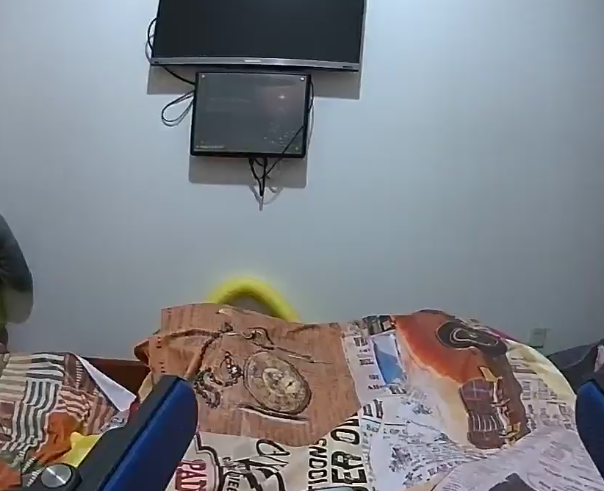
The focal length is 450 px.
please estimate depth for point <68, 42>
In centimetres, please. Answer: That's 143.2 centimetres.
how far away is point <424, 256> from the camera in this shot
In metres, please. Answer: About 1.638 metres.
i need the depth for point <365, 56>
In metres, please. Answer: About 1.503 metres.
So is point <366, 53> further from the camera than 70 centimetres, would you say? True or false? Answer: true
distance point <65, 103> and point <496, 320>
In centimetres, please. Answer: About 189.7 centimetres, straight-line.
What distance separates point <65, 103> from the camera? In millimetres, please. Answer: I'd estimate 1470 millimetres.
